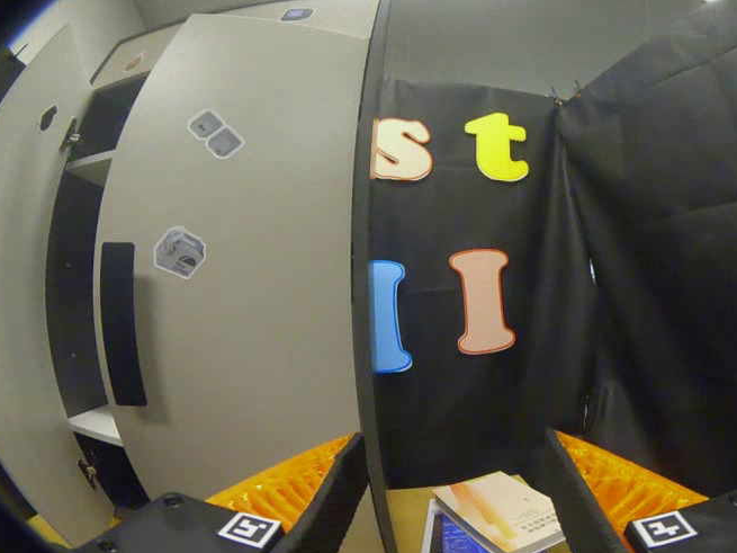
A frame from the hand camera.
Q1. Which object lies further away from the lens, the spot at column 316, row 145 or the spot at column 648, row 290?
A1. spot at column 648, row 290

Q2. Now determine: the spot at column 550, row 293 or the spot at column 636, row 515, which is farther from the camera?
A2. spot at column 550, row 293

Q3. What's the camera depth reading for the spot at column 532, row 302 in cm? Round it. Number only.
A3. 95

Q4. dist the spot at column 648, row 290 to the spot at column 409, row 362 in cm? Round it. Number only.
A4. 64

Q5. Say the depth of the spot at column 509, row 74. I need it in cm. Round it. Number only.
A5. 104

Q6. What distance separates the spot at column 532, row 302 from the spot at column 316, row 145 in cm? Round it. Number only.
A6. 81

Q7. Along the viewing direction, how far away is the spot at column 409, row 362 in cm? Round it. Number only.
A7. 91

